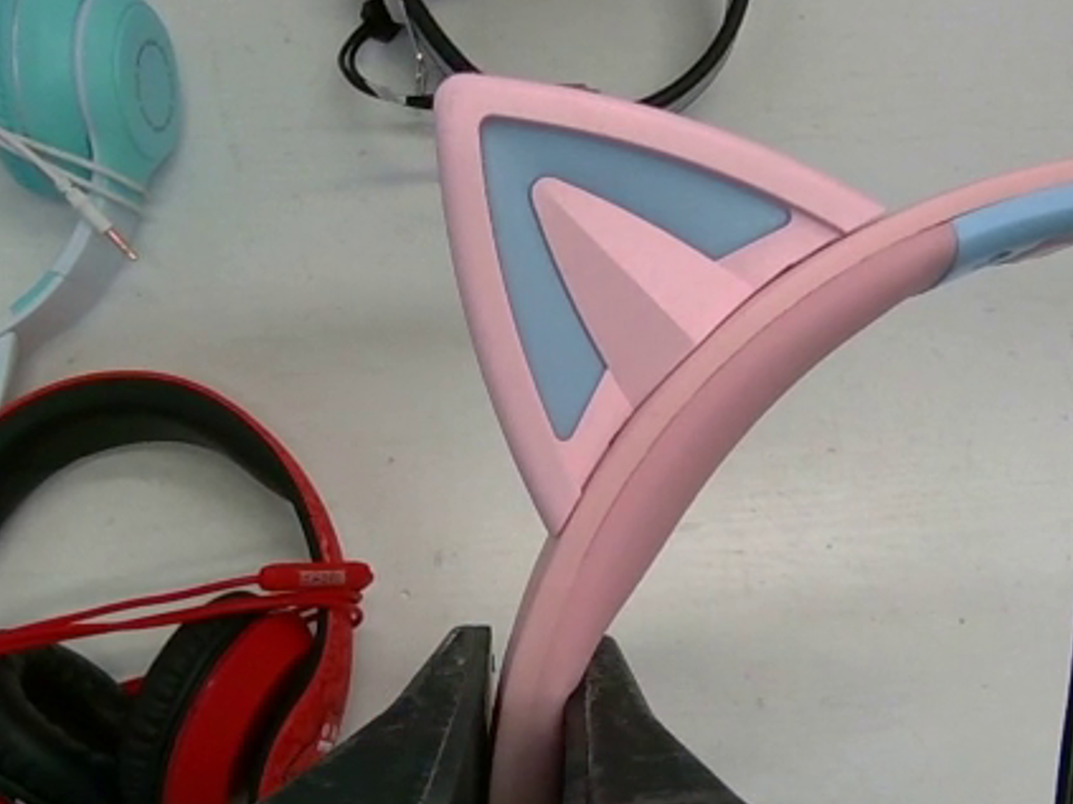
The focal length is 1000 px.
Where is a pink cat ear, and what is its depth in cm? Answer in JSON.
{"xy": [612, 226], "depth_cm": 11.7}
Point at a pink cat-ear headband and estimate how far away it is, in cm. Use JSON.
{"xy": [658, 272], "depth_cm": 11.6}
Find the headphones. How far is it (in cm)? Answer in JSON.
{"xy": [11, 724], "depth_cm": 30.8}
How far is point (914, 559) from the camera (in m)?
0.423
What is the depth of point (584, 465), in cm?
11.6
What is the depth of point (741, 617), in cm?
41.5
